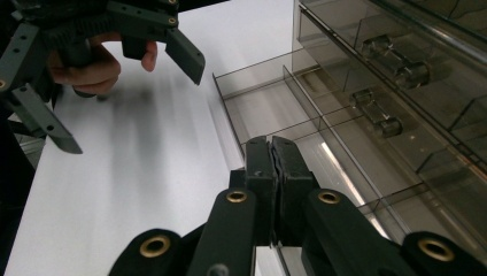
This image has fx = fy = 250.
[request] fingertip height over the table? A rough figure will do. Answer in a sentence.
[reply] The tips are 3 inches up.
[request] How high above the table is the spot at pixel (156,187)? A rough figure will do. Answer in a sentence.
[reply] Its height is 0 inches.
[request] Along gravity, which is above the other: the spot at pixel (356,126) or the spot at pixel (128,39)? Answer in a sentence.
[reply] It's the spot at pixel (128,39).
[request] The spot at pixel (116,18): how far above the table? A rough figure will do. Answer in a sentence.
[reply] It's 4 inches up.
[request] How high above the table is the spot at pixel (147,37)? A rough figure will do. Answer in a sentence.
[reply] Its height is 3 inches.
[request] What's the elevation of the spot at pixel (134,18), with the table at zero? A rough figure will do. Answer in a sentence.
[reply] Its height is 4 inches.
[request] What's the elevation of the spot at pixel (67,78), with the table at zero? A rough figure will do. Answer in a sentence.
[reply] It's 2 inches up.
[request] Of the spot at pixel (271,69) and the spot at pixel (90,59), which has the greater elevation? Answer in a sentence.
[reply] It's the spot at pixel (90,59).
